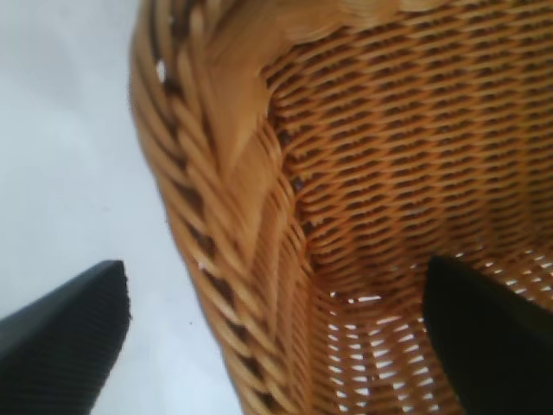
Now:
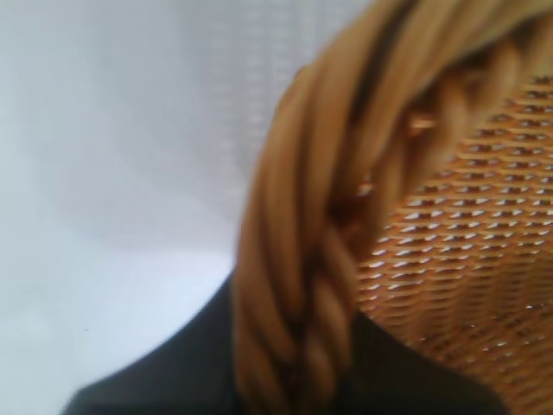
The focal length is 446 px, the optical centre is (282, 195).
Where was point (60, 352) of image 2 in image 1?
[141, 232]
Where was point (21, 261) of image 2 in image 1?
[121, 122]
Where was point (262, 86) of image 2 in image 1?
out of view
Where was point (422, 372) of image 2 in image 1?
on the gripper
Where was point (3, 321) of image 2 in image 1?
[94, 184]
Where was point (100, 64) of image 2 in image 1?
out of view
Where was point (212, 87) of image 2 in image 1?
out of view
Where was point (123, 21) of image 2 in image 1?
out of view
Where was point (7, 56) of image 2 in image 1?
out of view
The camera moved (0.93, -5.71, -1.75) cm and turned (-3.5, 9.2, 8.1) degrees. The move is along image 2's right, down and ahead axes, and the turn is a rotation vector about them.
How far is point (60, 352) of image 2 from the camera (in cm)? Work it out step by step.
Match in image 1: (141, 232)
Lens distortion: small
Without the rotation = (141, 232) rotated by (3.5, -9.2, -8.1) degrees = (64, 232)
Parallax in y = 232 - 352 = -120 px
Pixels from centre = 232 - 195 = 37 px
Depth = (focal length · move down - pixels from centre · move ahead) / parallax = (446 · (-5.71) - 37 · (-1.75)) / (-120) = (-2546.66 - (-64.75)) / (-120) = -2481.91 / (-120) = 20.7 cm
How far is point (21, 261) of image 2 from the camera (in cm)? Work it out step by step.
Match in image 1: (121, 122)
Lens distortion: small
Without the rotation = (121, 122) rotated by (3.5, -9.2, -8.1) degrees = (20, 118)
Parallax in y = 118 - 261 = -143 px
Pixels from centre = 118 - 195 = -77 px
Depth = (focal length · move down - pixels from centre · move ahead) / parallax = (446 · (-5.71) - (-77) · (-1.75)) / (-143) = (-2546.66 - 134.75) / (-143) = -2681.41 / (-143) = 18.8 cm
